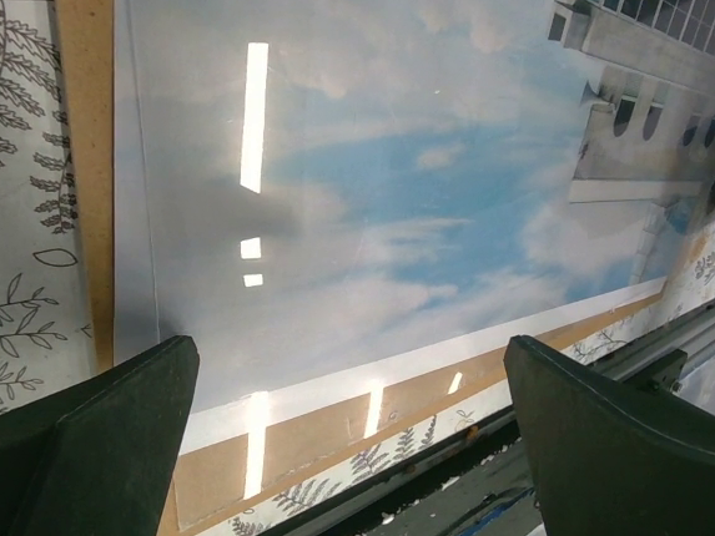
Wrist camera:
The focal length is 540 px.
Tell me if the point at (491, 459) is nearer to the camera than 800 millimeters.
Yes.
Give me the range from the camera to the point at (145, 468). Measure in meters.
0.112 meters.
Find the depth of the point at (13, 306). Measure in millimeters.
123 millimeters.
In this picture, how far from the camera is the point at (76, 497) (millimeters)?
85 millimeters.
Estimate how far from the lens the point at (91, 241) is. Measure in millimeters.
128 millimeters.
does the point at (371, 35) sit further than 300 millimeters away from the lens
No.
